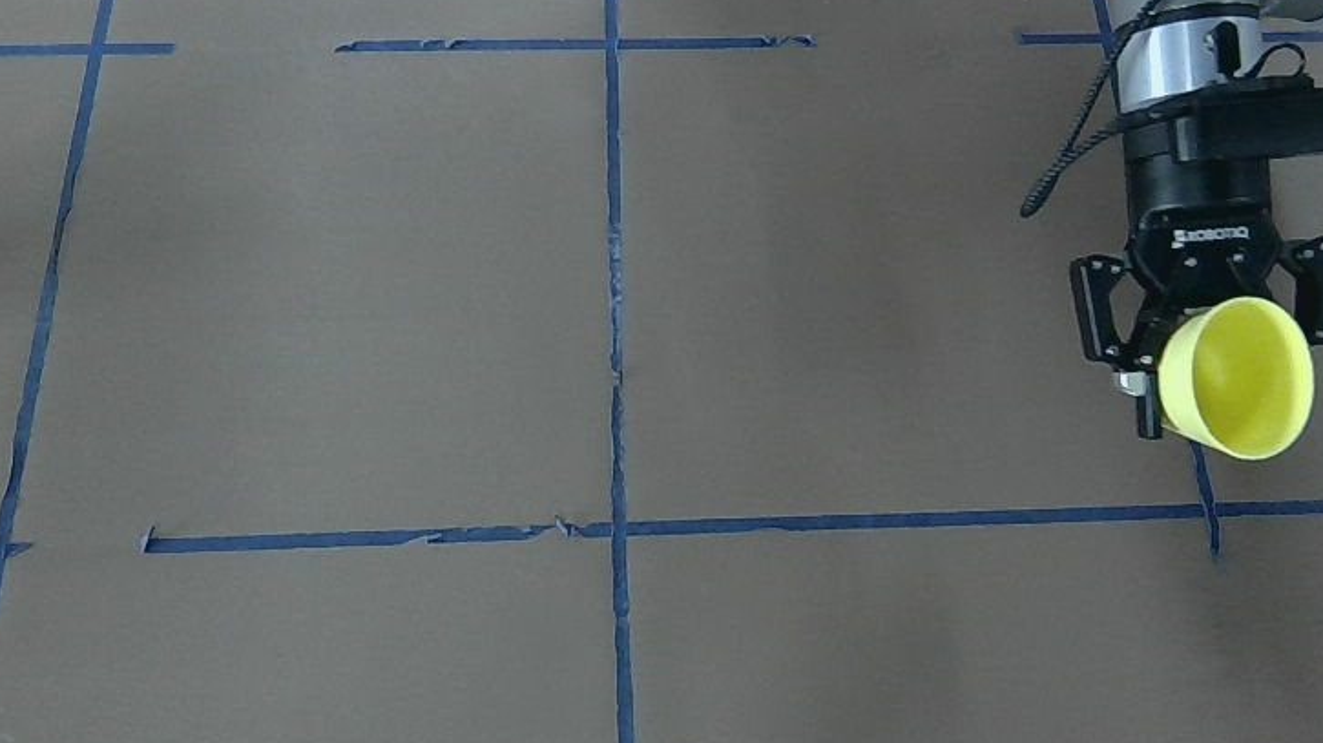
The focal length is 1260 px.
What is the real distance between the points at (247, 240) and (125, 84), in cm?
17.1
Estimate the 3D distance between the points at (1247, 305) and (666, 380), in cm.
38.2
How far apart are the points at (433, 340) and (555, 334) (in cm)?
8.6
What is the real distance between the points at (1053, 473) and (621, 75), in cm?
44.3
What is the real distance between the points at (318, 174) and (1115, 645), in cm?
65.0
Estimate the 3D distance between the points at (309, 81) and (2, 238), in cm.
24.6
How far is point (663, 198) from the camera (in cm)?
94.2
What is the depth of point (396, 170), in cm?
94.0
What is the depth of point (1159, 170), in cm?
66.9
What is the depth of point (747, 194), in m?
0.948
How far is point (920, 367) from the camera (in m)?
0.891
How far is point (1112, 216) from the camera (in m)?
0.958
